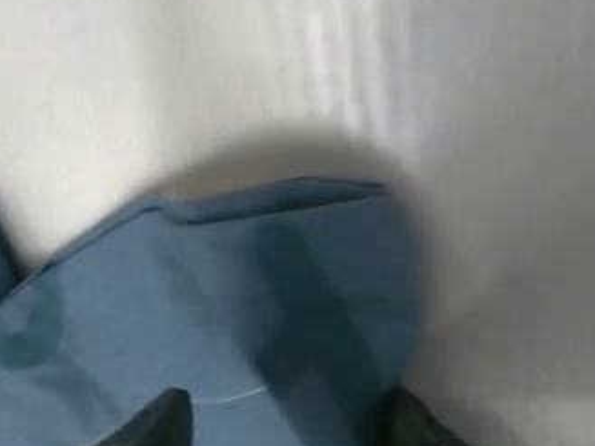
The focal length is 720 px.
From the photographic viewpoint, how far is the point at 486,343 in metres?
0.124

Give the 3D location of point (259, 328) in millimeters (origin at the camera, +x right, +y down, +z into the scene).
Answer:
(-7, 20, 137)

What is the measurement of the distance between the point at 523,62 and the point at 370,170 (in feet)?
0.102

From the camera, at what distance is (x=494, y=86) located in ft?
0.336

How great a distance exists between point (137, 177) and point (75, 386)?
0.218 feet

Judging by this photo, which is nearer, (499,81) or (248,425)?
(499,81)

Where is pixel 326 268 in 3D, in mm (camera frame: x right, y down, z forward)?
(5, 8, 125)

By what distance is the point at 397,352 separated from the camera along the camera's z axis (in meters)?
0.129

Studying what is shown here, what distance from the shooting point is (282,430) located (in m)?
0.144

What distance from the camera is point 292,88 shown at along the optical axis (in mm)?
121

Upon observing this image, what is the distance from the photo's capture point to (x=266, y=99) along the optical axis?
12.5 centimetres

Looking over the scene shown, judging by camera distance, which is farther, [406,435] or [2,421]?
[2,421]

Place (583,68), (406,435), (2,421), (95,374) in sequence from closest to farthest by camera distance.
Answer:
(583,68) < (406,435) < (95,374) < (2,421)

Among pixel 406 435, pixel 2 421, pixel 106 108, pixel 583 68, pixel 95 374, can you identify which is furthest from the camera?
pixel 2 421

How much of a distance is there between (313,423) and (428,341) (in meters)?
0.029

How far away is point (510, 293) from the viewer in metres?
0.116

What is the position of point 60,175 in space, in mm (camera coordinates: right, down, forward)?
(-54, -11, 167)

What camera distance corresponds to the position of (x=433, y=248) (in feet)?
0.396

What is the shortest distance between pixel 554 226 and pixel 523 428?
0.043 metres

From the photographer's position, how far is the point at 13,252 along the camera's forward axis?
0.636 ft

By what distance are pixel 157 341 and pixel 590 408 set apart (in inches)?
3.53

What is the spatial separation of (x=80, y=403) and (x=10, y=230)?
0.163 feet

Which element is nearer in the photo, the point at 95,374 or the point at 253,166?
the point at 253,166
